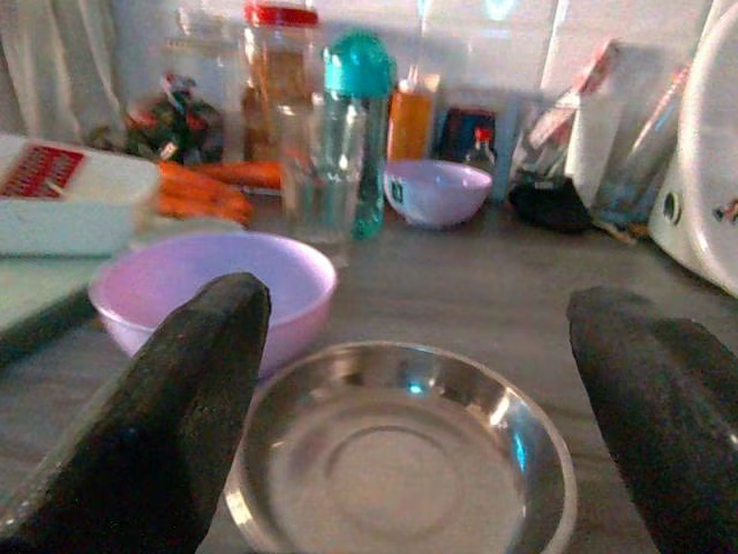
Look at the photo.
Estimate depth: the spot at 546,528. roughly 7.3 inches
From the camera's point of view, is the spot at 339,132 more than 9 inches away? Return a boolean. true
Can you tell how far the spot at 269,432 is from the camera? roughly 9.1 inches
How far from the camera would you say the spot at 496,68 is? roughly 26.7 inches
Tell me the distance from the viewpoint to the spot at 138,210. roughly 14.9 inches
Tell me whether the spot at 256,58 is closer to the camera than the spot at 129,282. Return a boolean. false
